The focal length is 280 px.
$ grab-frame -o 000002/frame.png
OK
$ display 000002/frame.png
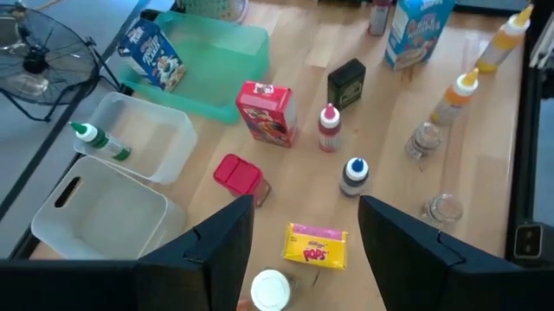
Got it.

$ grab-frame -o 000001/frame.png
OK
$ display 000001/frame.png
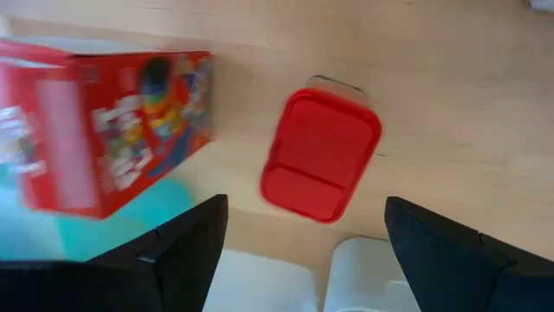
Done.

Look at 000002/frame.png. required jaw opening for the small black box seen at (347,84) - 2.9 inches.
